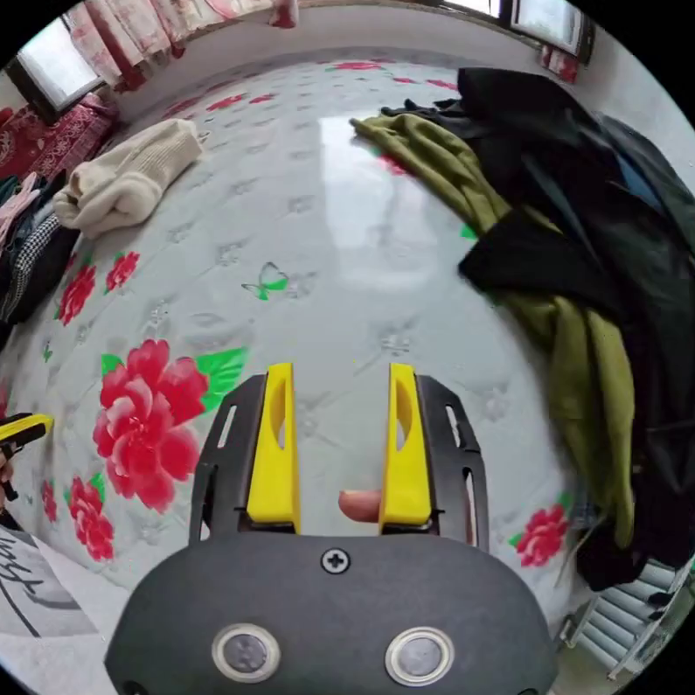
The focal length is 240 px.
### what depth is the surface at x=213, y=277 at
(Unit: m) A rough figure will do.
It's about 0.25 metres away.

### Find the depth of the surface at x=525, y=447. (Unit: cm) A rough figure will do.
About 18 centimetres from the camera.

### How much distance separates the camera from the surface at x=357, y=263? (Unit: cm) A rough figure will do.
Roughly 24 centimetres from the viewpoint.

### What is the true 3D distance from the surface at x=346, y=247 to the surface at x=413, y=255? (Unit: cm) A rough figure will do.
My estimate is 7 centimetres.

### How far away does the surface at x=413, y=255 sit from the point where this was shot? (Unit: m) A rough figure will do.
Roughly 0.25 metres from the viewpoint.

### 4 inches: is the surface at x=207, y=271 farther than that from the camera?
Yep

